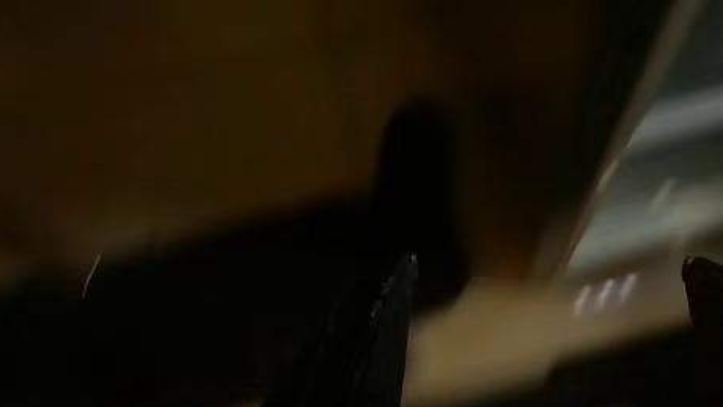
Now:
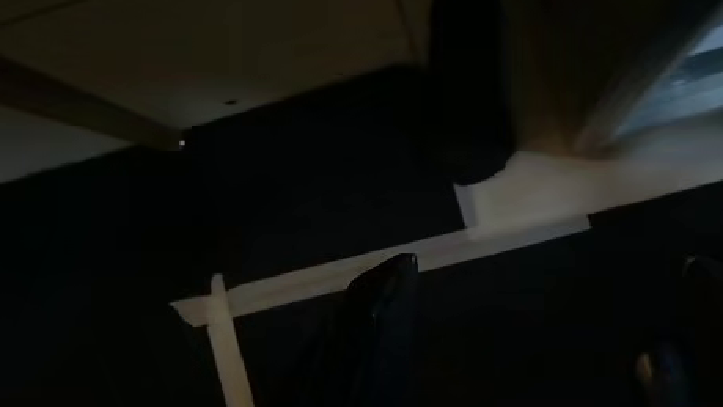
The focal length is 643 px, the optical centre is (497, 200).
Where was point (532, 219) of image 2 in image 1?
[481, 363]
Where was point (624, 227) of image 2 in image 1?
[585, 372]
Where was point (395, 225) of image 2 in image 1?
hidden
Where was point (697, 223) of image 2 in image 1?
[665, 369]
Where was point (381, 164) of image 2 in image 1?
[315, 300]
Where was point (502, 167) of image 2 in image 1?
[452, 301]
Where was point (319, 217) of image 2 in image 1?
[238, 360]
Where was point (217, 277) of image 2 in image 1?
out of view
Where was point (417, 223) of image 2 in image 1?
hidden
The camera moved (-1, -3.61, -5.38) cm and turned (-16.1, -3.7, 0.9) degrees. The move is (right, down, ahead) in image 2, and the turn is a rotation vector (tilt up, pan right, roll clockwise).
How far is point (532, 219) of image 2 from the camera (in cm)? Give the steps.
Same point in image 1: (481, 363)
Lens distortion: small
Without the rotation = (481, 363) rotated by (16.1, 3.7, -0.9) degrees = (524, 179)
Shift in y = 179 - 219 = -40 px
Pixels from centre = 179 - 200 = -21 px
Depth = (focal length * move down - pixels from centre * move ahead) / shift = (643 * (-3.61) - (-21) * (-5.38)) / (-40) = (-2321.23 - 112.98) / (-40) = -2434.21 / (-40) = 60.9 cm
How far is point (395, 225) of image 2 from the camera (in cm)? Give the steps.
Same point in image 1: hidden, so can't triangulate
Depth by eye ~ 63.2 cm
